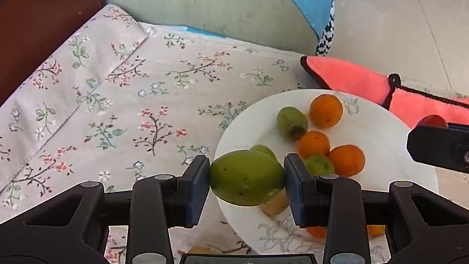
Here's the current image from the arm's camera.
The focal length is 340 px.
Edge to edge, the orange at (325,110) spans 3.4 cm.
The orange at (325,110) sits 31.7 cm from the camera.
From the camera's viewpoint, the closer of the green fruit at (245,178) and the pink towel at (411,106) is the green fruit.
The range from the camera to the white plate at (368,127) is 33.0 cm.
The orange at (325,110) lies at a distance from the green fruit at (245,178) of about 19.5 cm.
